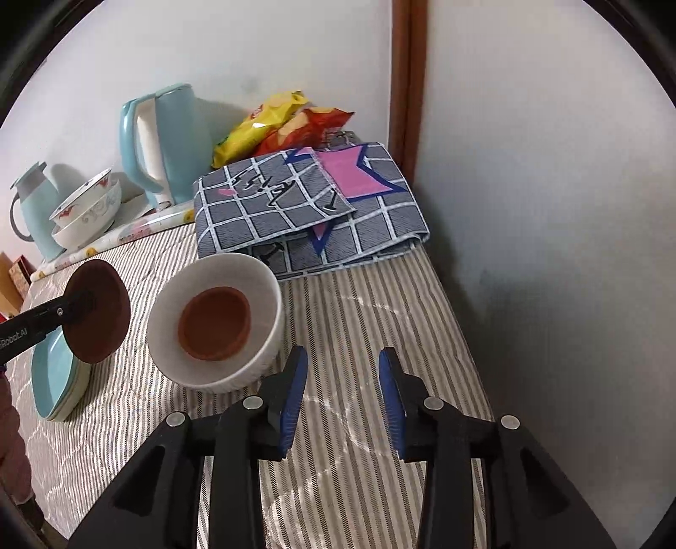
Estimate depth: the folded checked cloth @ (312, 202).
Approx. 29.1 centimetres.
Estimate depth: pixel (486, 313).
Approx. 36.5 centimetres.
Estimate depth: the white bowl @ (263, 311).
Approx. 20.7 centimetres.
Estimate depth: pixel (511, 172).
Approx. 24.5 centimetres.
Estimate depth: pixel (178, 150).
Approx. 29.4 centimetres.
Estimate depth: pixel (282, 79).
Approx. 36.0 centimetres.
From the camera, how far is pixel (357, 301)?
Approx. 25.6 centimetres.
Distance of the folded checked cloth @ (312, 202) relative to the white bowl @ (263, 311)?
Approx. 14.8 centimetres.
